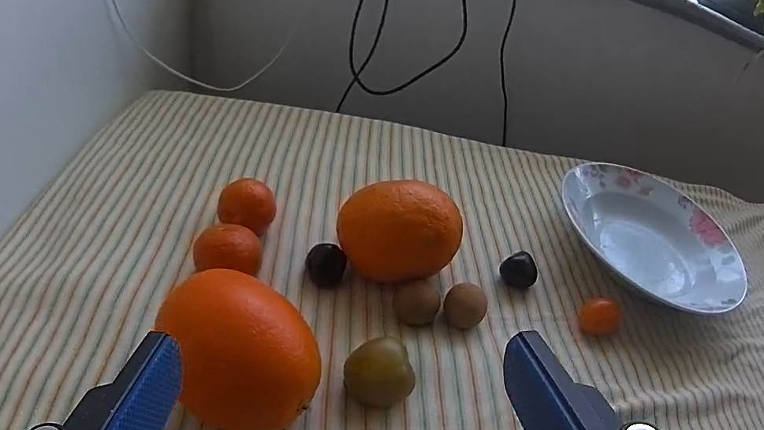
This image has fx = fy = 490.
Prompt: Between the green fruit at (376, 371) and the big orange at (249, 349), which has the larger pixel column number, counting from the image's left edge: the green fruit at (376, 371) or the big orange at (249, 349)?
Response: The green fruit

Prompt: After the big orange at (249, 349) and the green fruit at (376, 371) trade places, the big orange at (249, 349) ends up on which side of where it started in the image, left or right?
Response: Right

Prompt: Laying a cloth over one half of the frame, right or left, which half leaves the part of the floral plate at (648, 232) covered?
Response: Right

